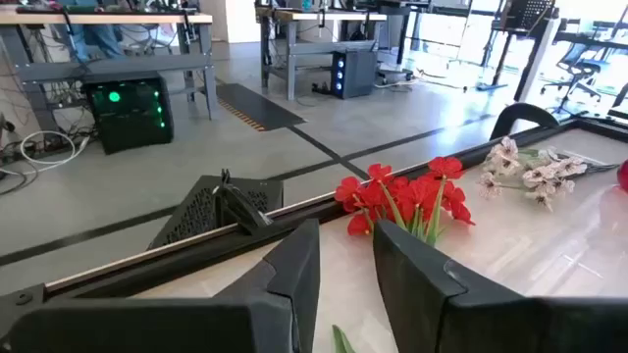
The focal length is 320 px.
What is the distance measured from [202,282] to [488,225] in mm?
302

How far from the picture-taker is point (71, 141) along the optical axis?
231.4 centimetres

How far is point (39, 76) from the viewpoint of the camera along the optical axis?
213.3cm

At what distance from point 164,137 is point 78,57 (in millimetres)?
821

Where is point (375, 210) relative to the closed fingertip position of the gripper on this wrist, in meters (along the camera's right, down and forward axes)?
(0.049, 0.012, 0.213)

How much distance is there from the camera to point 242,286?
0.063 m

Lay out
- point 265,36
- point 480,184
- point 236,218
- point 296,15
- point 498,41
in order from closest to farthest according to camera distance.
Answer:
point 236,218
point 480,184
point 296,15
point 265,36
point 498,41

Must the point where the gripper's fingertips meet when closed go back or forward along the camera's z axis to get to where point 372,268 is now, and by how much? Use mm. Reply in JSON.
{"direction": "forward", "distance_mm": 180}

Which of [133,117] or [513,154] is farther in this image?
[133,117]

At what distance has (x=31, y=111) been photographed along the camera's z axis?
2290mm

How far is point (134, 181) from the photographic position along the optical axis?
1.993 metres

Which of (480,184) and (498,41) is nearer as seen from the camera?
(480,184)

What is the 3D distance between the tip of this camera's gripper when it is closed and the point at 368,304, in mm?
170

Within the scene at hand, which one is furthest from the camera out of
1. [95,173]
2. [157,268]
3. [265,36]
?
[265,36]

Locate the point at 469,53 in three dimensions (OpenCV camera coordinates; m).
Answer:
(2.148, -1.778, 4.445)

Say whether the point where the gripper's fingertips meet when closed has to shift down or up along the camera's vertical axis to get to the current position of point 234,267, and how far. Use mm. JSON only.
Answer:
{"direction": "down", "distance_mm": 58}

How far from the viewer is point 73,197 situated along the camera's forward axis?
181.7 centimetres

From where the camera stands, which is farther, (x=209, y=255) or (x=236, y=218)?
(x=236, y=218)

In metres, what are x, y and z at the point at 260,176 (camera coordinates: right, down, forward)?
(-0.376, -0.017, 2.115)

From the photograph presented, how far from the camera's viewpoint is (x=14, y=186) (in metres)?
1.879

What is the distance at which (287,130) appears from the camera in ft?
9.153

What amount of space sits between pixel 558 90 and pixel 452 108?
1319 millimetres

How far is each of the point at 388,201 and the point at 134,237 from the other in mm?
1607

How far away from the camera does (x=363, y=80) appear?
3.735m

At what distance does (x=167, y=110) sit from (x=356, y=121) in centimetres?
167.7

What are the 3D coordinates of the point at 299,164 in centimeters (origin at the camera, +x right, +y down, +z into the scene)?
(-12.4, -10.9, 228.2)

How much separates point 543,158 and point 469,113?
3451 millimetres
